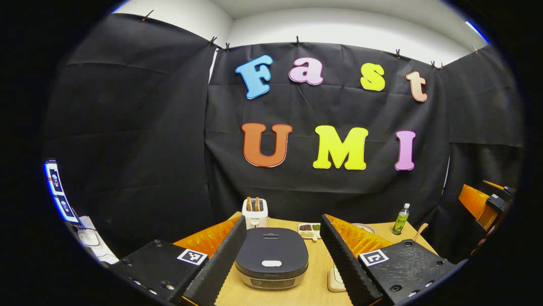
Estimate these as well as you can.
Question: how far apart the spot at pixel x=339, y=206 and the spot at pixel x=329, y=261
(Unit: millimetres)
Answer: That's roughly 503 millimeters.

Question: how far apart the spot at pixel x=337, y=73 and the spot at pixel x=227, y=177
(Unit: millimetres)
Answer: That's roughly 1058 millimeters.

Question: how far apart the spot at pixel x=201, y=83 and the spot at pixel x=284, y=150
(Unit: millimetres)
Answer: That's roughly 756 millimeters.

